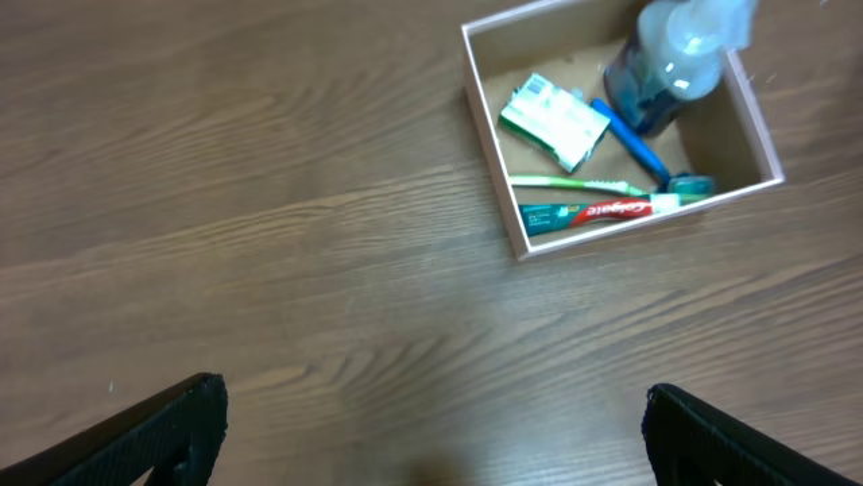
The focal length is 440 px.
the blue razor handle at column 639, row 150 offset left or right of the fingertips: 0.194 m to the right
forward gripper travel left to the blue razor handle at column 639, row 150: 0.335 m
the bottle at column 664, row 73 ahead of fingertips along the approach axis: 0.284 m
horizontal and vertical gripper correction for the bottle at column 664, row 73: 0.176 m to the right / 0.043 m up
